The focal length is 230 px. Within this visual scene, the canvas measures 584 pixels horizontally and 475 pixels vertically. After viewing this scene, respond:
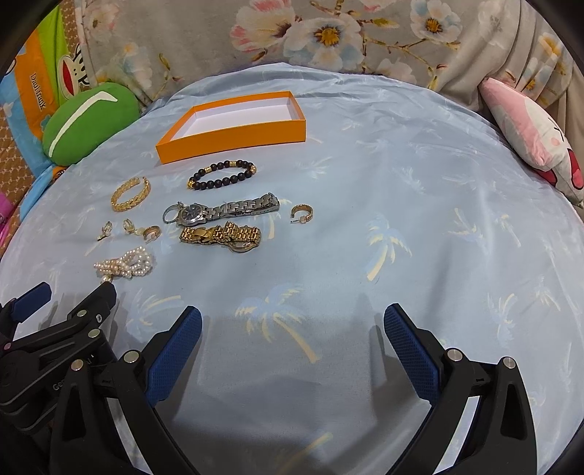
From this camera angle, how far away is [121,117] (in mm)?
446

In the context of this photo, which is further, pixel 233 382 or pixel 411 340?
pixel 233 382

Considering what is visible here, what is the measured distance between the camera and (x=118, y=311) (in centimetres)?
12.5

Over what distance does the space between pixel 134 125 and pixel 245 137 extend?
0.454 metres

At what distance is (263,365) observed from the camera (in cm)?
10.6

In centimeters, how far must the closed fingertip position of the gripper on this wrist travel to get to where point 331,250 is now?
5.0

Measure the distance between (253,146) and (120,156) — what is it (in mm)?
307

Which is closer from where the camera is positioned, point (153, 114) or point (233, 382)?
point (233, 382)

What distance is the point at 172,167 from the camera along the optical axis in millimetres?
258

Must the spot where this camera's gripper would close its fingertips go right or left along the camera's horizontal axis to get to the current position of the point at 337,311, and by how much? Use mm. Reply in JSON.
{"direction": "right", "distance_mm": 24}

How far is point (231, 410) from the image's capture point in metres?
0.090

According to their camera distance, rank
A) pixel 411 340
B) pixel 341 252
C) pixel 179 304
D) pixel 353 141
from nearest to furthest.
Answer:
pixel 411 340 → pixel 179 304 → pixel 341 252 → pixel 353 141

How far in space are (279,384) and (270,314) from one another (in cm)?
4.1

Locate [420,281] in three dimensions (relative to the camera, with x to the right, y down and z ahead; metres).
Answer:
(0.086, 0.024, 0.134)

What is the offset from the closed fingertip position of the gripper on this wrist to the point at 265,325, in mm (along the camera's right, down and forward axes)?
(-17, 8, -7)

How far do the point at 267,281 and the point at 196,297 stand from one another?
0.048 meters

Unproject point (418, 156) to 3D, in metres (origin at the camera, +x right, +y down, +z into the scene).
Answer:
(0.168, -0.121, 0.254)

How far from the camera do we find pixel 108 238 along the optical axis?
17.6 cm

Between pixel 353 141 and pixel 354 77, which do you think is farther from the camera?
pixel 354 77

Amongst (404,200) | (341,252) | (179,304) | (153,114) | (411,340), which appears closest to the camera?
(411,340)

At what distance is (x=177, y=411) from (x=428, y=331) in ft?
0.429

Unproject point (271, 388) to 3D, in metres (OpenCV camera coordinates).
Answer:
(-0.011, 0.072, 0.098)

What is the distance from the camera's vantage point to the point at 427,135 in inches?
12.51

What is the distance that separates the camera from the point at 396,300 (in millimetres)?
128

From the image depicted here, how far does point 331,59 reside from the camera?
0.462m

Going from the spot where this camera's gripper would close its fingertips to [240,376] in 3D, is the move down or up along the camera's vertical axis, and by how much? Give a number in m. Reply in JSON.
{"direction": "down", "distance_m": 0.032}

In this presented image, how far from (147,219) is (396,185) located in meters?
0.251
